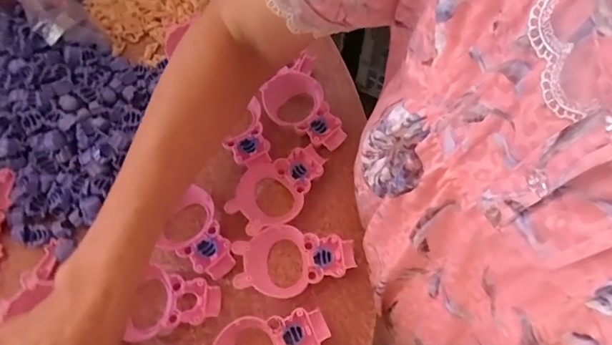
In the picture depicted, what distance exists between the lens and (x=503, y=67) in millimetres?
196

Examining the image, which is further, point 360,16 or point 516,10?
point 360,16

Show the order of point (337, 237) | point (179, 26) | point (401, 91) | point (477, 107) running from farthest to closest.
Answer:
point (179, 26) → point (337, 237) → point (401, 91) → point (477, 107)

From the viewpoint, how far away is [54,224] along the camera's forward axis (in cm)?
38.3

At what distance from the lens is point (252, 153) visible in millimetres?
410

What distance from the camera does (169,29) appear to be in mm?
465

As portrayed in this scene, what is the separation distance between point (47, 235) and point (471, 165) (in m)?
0.361

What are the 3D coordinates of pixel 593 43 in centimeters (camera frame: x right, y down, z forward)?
(10.5, -4.7, 15.5)

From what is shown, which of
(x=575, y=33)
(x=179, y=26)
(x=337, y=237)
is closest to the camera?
(x=575, y=33)

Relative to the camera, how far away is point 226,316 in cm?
36.5

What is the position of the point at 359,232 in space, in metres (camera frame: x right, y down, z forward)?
(0.049, 0.056, 0.391)

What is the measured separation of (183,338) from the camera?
36.0 centimetres

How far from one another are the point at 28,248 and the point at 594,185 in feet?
1.416

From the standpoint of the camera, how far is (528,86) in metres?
0.186

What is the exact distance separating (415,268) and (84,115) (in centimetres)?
33.2

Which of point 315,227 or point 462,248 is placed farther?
point 315,227

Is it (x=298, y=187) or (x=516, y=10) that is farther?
(x=298, y=187)

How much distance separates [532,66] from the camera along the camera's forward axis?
185 millimetres

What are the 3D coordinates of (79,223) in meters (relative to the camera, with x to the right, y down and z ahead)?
(-0.207, 0.047, 0.385)

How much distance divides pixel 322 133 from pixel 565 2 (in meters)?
0.278

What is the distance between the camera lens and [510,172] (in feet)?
0.685

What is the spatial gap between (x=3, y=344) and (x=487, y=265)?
0.309 m

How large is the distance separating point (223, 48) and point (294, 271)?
19.8 centimetres
